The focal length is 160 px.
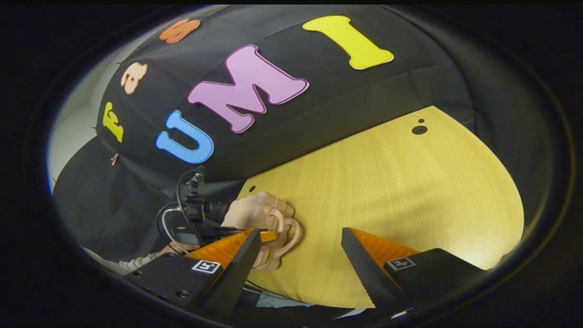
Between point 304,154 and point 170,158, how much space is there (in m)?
0.80

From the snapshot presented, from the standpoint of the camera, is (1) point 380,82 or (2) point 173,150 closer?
(1) point 380,82

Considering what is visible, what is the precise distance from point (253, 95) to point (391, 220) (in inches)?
23.49

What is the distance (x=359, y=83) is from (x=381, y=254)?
52.6 cm

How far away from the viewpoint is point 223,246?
103 millimetres

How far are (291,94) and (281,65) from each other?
128mm

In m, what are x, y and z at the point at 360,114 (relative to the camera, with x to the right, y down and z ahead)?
(0.253, -0.215, 0.523)

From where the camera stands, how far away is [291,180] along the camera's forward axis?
2.266ft

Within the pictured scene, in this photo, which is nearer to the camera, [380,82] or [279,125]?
[380,82]

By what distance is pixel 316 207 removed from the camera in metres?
0.51

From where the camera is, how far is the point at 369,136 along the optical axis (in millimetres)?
574

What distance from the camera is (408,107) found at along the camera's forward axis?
440 millimetres

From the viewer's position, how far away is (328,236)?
1.291 feet

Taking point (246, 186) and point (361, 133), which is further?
point (246, 186)

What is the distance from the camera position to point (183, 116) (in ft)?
1.78

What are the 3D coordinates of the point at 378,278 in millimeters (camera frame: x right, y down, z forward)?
(51, 72, 56)

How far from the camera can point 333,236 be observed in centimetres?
38.4
